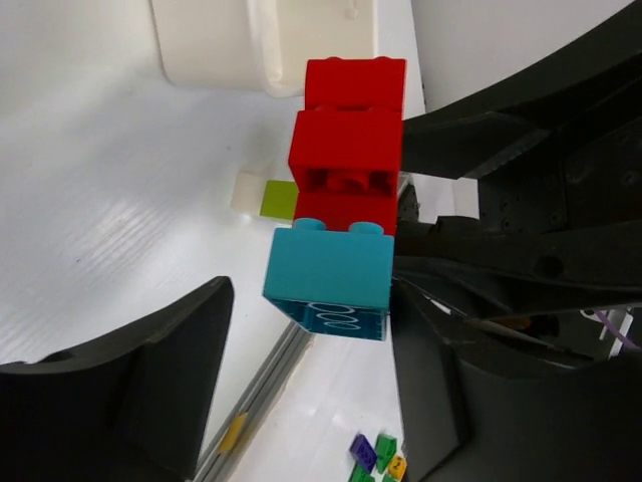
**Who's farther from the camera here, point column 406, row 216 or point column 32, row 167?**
Point column 406, row 216

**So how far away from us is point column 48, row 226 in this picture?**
9 in

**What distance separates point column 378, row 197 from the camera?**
5 in

